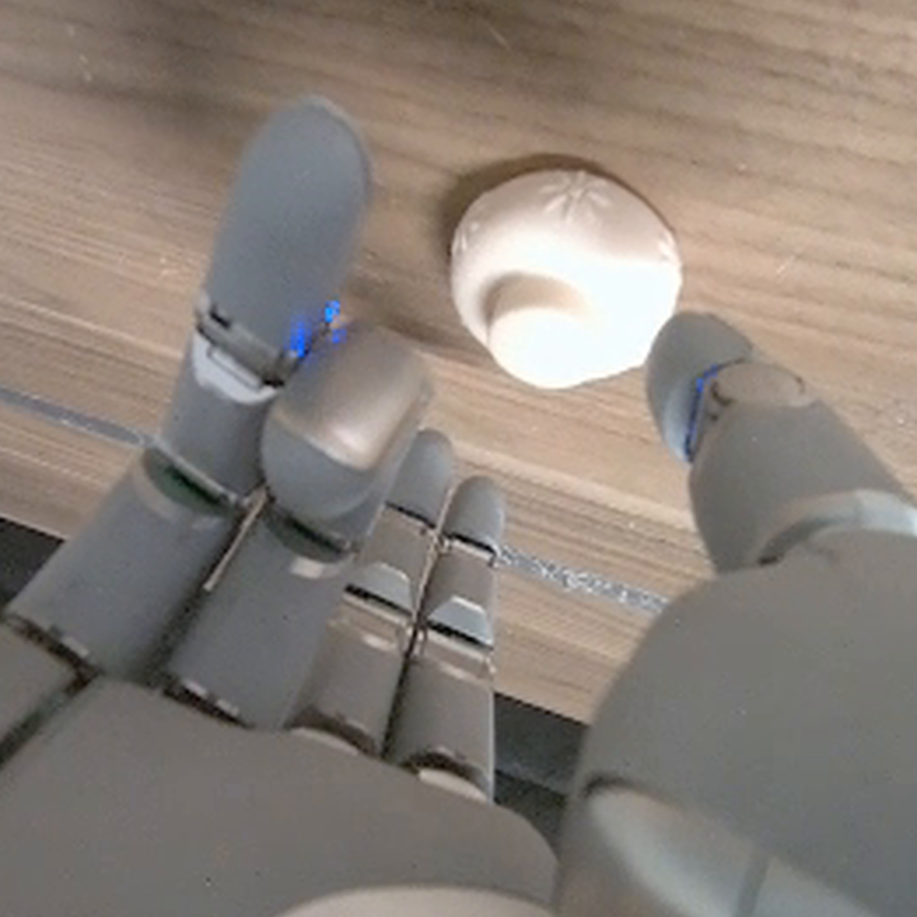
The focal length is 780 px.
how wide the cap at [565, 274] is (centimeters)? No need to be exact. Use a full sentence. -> The true width of the cap at [565, 274] is 5 cm.
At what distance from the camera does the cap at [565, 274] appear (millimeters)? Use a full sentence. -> The cap at [565, 274] has a depth from the camera of 157 mm.
